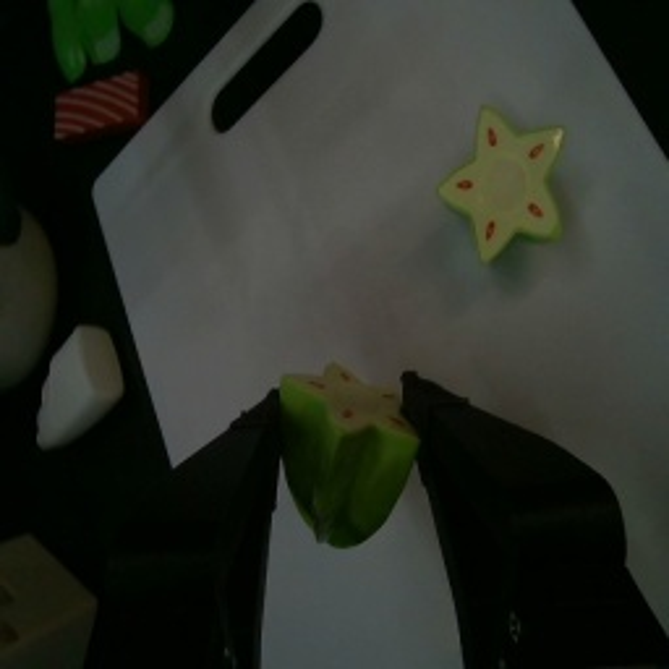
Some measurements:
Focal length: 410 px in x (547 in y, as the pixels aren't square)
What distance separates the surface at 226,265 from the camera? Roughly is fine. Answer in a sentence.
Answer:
The surface at 226,265 sits about 0.23 m away.
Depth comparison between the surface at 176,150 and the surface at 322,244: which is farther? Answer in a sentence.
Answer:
The surface at 176,150 is deeper.
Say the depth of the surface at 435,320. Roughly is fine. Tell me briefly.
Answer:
Maybe 0.19 m.
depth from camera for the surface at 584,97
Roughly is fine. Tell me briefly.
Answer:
Maybe 0.17 m.
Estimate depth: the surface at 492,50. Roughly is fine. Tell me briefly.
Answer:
Looks like 0.18 m.
